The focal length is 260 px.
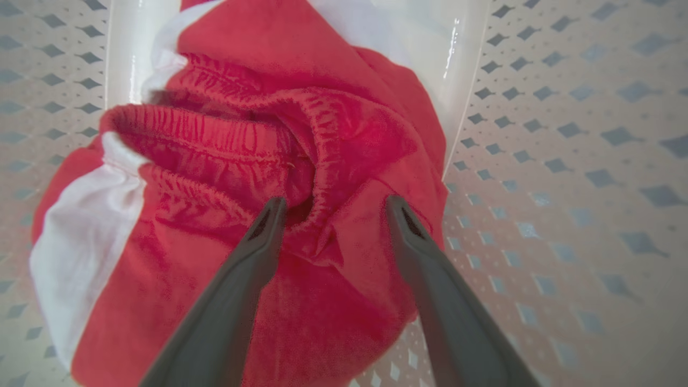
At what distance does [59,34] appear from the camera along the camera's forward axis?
114mm

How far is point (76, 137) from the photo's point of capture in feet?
0.437

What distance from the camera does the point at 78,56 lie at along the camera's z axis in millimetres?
123

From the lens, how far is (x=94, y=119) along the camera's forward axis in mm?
139

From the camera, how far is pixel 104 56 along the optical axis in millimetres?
132

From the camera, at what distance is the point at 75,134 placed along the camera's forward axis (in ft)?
0.435

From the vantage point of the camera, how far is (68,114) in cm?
12.7

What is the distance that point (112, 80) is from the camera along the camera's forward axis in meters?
0.138
